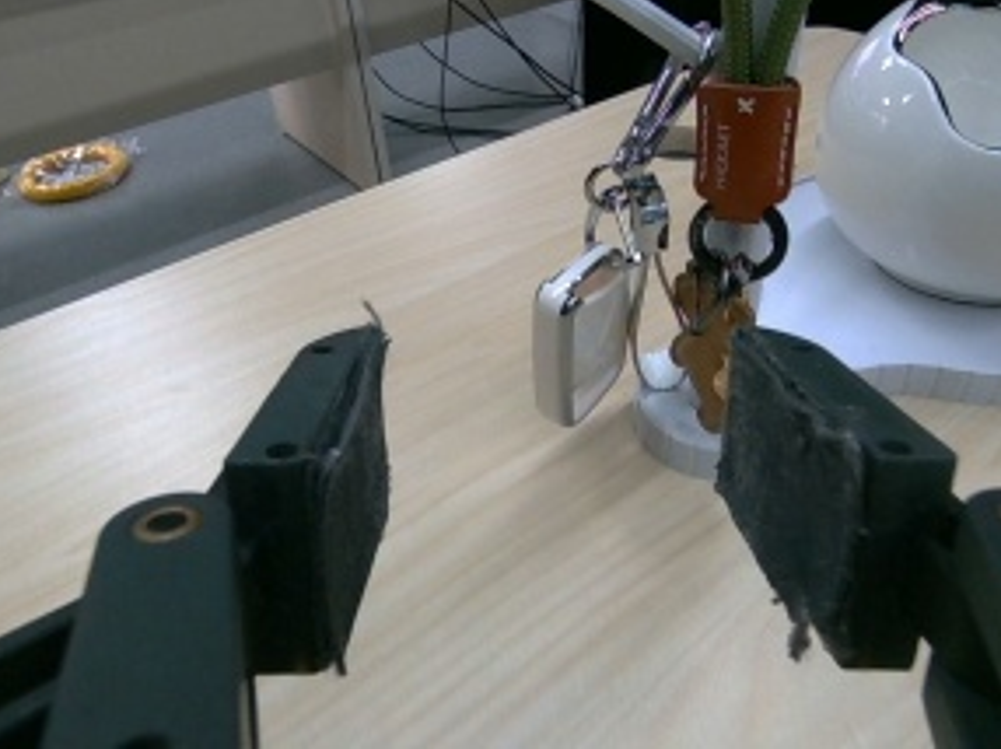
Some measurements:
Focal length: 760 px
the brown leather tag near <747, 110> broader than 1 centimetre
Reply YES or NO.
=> YES
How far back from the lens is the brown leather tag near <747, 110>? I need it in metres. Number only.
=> 0.188
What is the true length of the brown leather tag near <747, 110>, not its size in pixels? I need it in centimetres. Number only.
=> 3.7
